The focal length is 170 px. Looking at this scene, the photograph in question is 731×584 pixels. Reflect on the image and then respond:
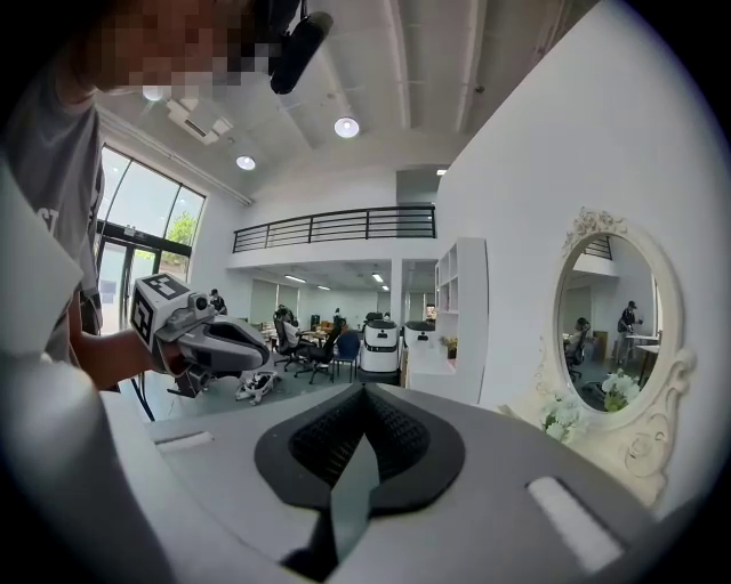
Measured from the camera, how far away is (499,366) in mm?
984

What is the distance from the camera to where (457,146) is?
3.566 m

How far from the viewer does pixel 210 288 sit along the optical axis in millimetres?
4311

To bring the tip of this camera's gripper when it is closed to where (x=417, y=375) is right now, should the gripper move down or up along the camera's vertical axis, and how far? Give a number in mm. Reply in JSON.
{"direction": "down", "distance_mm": 636}

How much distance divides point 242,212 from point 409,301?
764.0cm

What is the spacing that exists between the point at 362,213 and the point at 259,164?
14.309 feet

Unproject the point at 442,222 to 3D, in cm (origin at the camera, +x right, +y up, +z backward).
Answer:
(150.2, 141.1, -305.9)

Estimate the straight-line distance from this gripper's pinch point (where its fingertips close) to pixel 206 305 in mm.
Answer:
245

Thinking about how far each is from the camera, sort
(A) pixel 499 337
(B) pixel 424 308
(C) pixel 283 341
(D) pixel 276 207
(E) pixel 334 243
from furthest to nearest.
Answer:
(B) pixel 424 308
(D) pixel 276 207
(E) pixel 334 243
(C) pixel 283 341
(A) pixel 499 337

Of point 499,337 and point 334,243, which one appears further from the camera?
point 334,243

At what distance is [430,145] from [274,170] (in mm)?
5098

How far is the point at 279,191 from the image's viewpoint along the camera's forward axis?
496.6cm

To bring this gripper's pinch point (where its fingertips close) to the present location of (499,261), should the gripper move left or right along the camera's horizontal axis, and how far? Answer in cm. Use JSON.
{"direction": "right", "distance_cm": 100.3}

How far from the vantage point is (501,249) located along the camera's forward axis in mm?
1039

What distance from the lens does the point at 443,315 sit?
6.738 feet

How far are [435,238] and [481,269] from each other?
2572 millimetres

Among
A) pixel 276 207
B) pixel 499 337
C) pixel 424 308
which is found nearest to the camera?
pixel 499 337

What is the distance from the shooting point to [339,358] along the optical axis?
2932 millimetres

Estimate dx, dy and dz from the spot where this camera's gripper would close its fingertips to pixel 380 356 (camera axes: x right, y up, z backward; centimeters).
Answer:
(26.0, -96.8, -265.4)

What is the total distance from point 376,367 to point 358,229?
3.185 m

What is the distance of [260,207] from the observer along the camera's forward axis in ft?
16.612

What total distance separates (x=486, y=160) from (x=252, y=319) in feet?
24.280

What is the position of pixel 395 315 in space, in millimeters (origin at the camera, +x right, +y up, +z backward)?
(631, -427, -3559)

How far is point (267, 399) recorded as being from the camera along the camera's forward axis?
1.921 meters

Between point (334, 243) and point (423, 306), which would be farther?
point (423, 306)

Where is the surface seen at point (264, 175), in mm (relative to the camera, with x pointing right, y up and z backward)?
(-3643, 4333, -4943)
